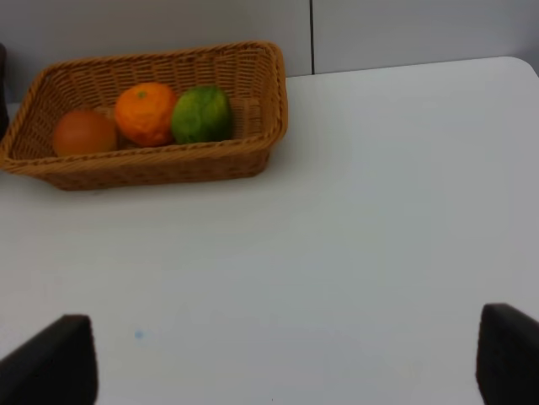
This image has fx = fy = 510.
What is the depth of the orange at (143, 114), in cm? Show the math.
True span ≈ 6.2 cm
Opposite edges: (114, 114), (171, 114)
Span in the image = 171 − 114 = 57 px
Distance = focal length × true span ÷ span in the image = 510 × 6.2 ÷ 57 = 55.5 cm
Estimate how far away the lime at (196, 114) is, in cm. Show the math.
True span ≈ 6.3 cm
Opposite edges: (172, 116), (231, 112)
Span in the image = √((231 − 172)² + (116 − 112)²) = 59 px
Distance = focal length × true span ÷ span in the image = 510 × 6.3 ÷ 59 = 54.5 cm
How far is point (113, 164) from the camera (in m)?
0.488
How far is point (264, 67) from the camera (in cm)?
60.1
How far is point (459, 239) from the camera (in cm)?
46.0
